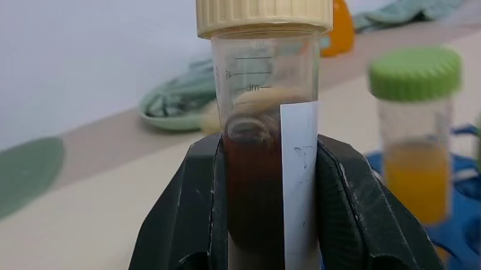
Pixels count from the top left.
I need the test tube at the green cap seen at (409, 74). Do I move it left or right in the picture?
right
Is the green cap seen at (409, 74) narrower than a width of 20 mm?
no
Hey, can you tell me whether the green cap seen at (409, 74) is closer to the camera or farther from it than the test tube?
farther
